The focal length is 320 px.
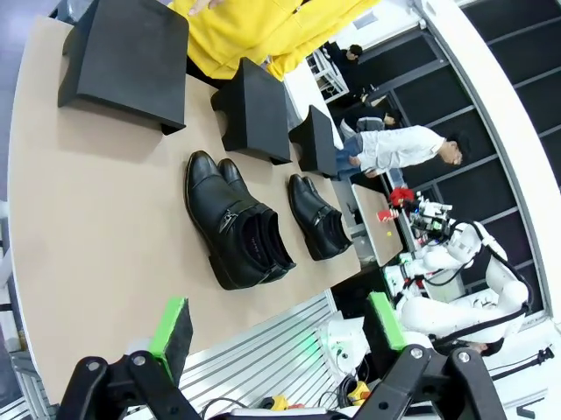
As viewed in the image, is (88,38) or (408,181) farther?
(408,181)

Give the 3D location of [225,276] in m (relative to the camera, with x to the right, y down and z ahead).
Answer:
(-0.093, 0.106, 0.537)

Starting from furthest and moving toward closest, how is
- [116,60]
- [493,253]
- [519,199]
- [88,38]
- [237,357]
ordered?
[519,199] → [493,253] → [237,357] → [116,60] → [88,38]

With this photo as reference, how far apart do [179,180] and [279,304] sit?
1.115ft

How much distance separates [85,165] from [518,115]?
14.299 ft

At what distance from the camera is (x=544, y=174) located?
2891mm

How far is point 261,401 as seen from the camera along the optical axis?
0.70 meters

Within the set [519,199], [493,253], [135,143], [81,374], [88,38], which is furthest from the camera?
[519,199]

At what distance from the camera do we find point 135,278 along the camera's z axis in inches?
16.04

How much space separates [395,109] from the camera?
4186 mm

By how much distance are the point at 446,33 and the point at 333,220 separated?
13.619ft

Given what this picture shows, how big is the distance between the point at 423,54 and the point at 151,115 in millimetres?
4634

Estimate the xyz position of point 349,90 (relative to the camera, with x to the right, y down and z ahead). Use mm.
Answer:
(1054, -1879, 4475)

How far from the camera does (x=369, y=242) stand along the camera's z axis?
6.724 feet

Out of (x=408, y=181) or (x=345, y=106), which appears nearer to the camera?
(x=408, y=181)

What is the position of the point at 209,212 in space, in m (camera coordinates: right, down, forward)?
(-0.118, -0.005, 0.532)

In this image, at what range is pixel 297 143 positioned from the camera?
1124 mm

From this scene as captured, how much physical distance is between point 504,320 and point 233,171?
0.86 m

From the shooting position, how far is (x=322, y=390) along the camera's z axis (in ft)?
3.05

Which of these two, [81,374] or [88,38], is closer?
[81,374]

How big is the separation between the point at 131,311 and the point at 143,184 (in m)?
0.20

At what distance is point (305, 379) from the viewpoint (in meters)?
0.89

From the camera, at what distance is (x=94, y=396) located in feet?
0.25
